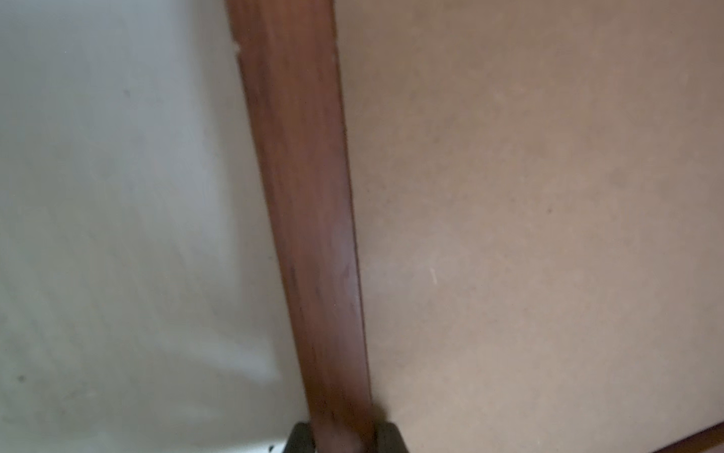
Out of the point at <463, 35> and the point at <636, 227>, which one is the farther away? Tell me briefly.
I think the point at <636, 227>.
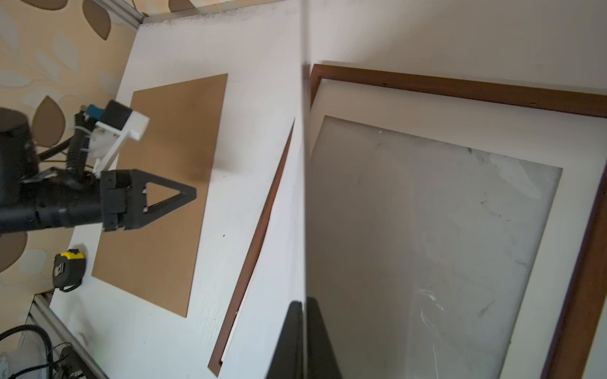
Out of the point at <224, 66> and the point at <507, 288>, which one is the farther away? Tell me briefly.
I think the point at <224, 66>.
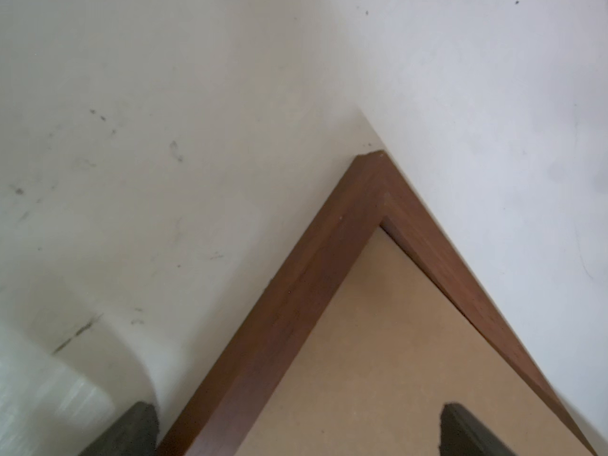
Out of the point at <339, 60> and the point at <440, 124>, which one is the farther away? Tell me briefly.
I think the point at <440, 124>.
